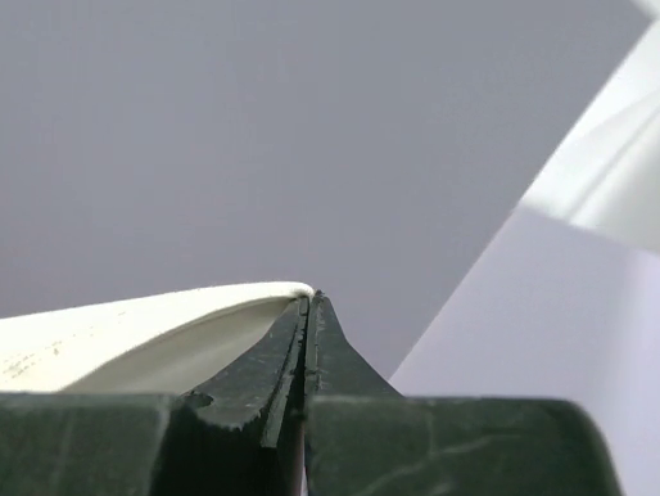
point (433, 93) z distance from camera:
27.7 in
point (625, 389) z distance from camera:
19.4 in
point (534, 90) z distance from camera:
28.0 in
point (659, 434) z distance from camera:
17.7 in
